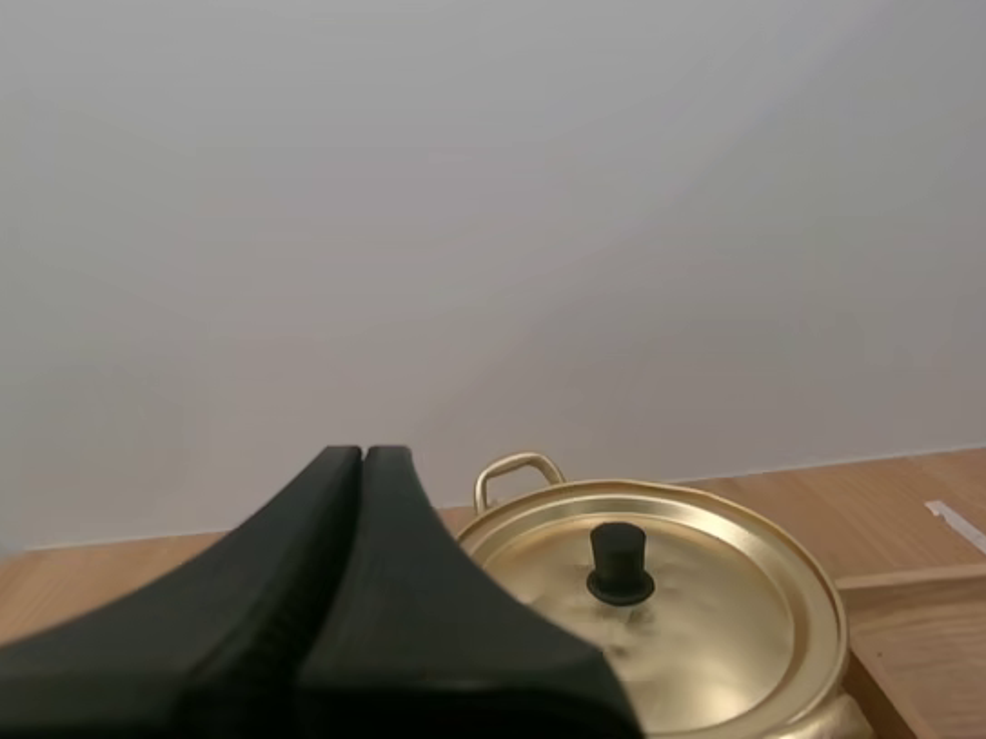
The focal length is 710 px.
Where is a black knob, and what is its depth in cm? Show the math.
Location: (620, 580)
Opposite edges: (621, 523), (621, 605)
Size in the image = 605 - 523 = 82 px
Real size: about 3.2 cm
Distance = focal length * real size / size in the image = 710 * 3.2 / 82 = 27.7 cm
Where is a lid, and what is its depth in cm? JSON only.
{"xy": [712, 616], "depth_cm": 27.9}
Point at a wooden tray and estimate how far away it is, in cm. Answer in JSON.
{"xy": [930, 629], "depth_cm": 34.1}
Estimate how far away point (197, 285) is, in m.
0.468
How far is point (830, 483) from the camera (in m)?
0.485
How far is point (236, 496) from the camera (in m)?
0.513
